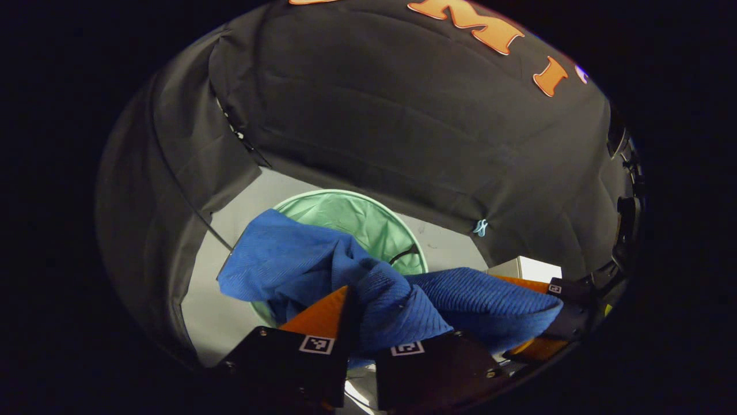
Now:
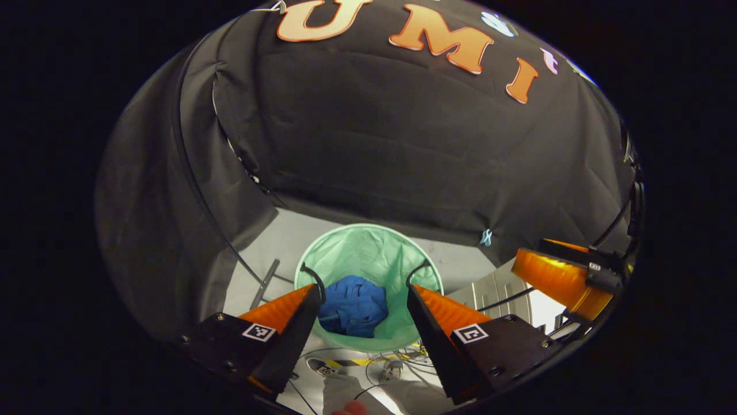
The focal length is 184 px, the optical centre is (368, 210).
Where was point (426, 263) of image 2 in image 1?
[413, 249]
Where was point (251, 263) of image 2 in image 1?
[222, 226]
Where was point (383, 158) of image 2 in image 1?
[383, 122]
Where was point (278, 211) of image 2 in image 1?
[262, 170]
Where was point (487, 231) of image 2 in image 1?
[483, 221]
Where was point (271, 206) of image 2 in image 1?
[254, 165]
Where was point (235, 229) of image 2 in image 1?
[213, 187]
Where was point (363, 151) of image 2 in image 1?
[361, 112]
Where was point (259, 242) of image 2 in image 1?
[236, 203]
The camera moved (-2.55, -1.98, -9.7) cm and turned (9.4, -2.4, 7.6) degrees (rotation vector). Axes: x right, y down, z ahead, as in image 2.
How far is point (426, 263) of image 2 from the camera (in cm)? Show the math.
Match in image 1: (413, 249)
Lens distortion: too large to triangulate
Depth ≈ 51.1 cm
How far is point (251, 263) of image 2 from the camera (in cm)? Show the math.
Match in image 1: (222, 226)
Lens distortion: too large to triangulate
Depth ≈ 77.1 cm
